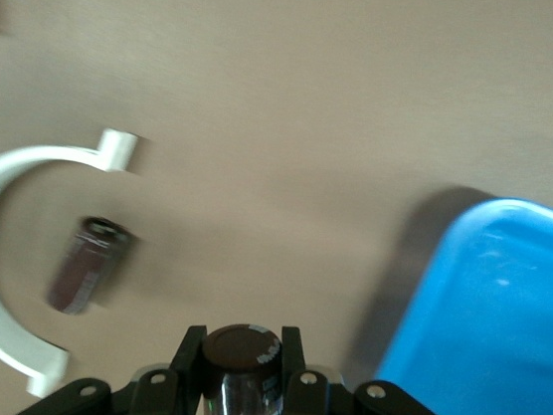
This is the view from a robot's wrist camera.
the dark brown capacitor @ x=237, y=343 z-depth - 0.137 meters.
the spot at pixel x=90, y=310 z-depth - 0.276 meters.
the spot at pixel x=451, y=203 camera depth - 0.256 meters.
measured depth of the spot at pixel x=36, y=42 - 0.240 meters.
